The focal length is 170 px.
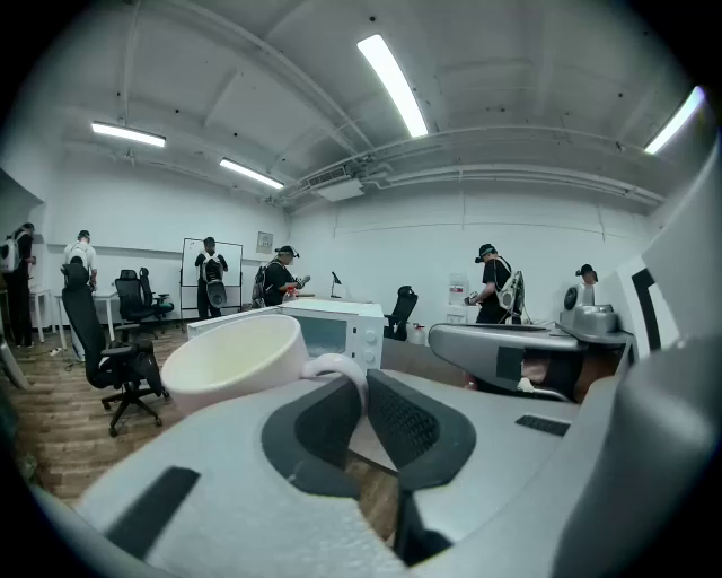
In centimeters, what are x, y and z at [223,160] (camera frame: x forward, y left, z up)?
(182.0, 210.4, 195.0)

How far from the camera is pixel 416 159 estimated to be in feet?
7.937

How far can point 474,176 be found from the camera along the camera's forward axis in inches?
76.12

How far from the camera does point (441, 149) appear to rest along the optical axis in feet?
6.891

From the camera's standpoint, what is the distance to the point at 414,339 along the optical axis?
2.350 meters

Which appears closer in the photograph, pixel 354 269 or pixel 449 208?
pixel 449 208

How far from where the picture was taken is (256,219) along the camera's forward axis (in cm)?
380.8

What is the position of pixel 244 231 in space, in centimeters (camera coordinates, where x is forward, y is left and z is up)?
(359.3, 286.1, 136.7)

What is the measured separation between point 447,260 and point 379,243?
1.286 metres

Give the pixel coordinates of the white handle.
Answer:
[334,368]

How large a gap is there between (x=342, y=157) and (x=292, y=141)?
3.169 ft

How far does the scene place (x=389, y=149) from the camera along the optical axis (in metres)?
2.340

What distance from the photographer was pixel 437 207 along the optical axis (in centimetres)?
262.2

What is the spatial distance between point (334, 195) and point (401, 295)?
2.493 metres

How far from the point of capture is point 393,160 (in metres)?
2.605

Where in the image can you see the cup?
(231, 359)

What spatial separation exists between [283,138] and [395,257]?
2943mm

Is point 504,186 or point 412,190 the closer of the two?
point 504,186

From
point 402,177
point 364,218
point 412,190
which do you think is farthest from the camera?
point 364,218
